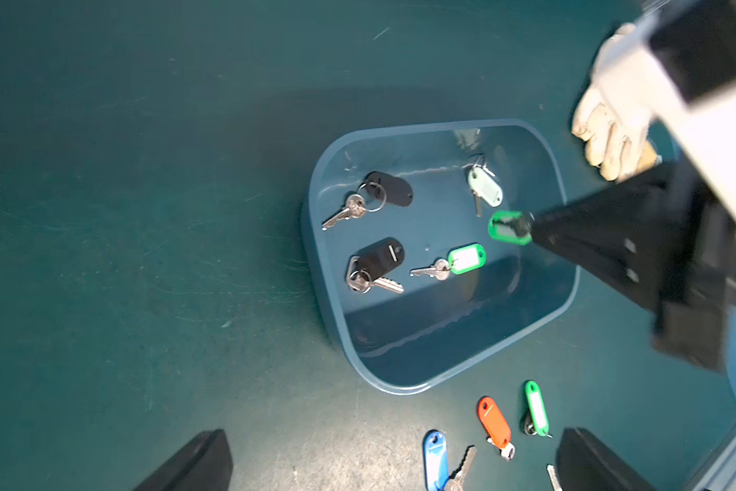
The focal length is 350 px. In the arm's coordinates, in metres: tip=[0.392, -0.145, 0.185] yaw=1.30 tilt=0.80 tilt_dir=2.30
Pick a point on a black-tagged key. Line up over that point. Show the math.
Black-tagged key: pixel (381, 256)
Where the gripper would land: (273, 348)
Offset right in the picture ≈ 0.080 m
Offset up in the picture ≈ 0.064 m
Picture right, in the arm's axes = (cos(yaw), sin(yaw)) = (cos(1.30), sin(1.30)) = (0.267, 0.964)
Picture up, in the arm's axes = (-sin(yaw), cos(yaw)) = (-0.964, 0.267)
Move = offset right × picture right + offset up × picture up = 0.080 × (0.267, 0.964) + 0.064 × (-0.964, 0.267) = (-0.040, 0.094) m
Target = tip + move = (0.392, -0.145) + (-0.040, 0.094) = (0.352, -0.051) m
Distance to move = √((-0.040)² + 0.094²) = 0.102 m
Lined up before the move (within 0.02 m)? 0.102 ≥ 0.02, so no
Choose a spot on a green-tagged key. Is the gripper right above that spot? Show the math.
Green-tagged key: pixel (536, 421)
Where the gripper would land: (273, 348)
Offset right in the picture ≈ 0.256 m
Offset up in the picture ≈ -0.080 m
Picture right, in the arm's axes = (cos(yaw), sin(yaw)) = (cos(1.30), sin(1.30)) = (0.267, 0.964)
Picture up, in the arm's axes = (-sin(yaw), cos(yaw)) = (-0.964, 0.267)
Move = offset right × picture right + offset up × picture up = 0.256 × (0.267, 0.964) + (-0.080) × (-0.964, 0.267) = (0.145, 0.225) m
Target = tip + move = (0.392, -0.145) + (0.145, 0.225) = (0.537, 0.080) m
Distance to move = √(0.145² + 0.225²) = 0.268 m
Lined up (within 0.02 m)? 0.268 ≥ 0.02, so no
